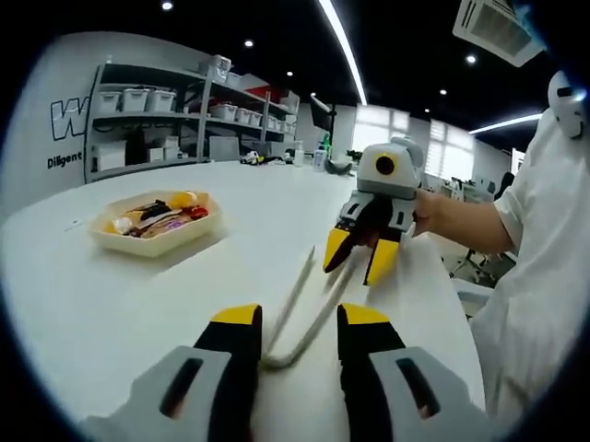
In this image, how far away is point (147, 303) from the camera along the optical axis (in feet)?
0.375

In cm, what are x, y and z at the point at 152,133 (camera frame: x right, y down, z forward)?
(-193.6, -115.6, 183.1)

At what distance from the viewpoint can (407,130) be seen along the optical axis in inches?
174.15

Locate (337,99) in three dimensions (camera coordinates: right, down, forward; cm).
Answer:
(112.7, -352.8, 482.8)

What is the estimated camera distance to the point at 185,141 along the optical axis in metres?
2.281

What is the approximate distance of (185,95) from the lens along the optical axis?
6.648ft

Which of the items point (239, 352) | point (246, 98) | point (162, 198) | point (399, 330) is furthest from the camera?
point (246, 98)

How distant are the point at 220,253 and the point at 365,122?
5777 mm

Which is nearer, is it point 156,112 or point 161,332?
point 161,332

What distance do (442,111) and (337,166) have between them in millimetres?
5014

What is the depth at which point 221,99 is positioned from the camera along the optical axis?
2688 millimetres

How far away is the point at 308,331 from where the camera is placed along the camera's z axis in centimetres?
11.9

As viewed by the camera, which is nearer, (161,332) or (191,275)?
(161,332)

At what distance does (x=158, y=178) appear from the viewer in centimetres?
58.3

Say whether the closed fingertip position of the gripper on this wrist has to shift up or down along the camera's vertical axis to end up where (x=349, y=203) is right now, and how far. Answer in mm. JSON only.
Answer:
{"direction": "up", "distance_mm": 72}

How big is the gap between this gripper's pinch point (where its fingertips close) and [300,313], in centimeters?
3.1

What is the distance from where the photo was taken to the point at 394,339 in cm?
6.5

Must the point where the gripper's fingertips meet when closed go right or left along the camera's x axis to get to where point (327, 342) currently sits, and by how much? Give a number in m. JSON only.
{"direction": "right", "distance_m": 0.023}

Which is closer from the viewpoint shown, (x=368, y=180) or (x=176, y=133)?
(x=368, y=180)

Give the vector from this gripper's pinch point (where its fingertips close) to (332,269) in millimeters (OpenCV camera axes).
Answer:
(35, -3, 60)

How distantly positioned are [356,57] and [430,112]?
300.9 centimetres

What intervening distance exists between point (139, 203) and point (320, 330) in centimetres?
34.6

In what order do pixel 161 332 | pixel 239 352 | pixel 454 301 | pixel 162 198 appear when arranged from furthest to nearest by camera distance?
pixel 162 198 > pixel 454 301 > pixel 161 332 > pixel 239 352

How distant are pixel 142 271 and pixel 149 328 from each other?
79 millimetres

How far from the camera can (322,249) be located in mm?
251

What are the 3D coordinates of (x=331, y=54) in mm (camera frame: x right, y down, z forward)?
(598, -3086, 2604)

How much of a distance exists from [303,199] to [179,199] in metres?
0.300
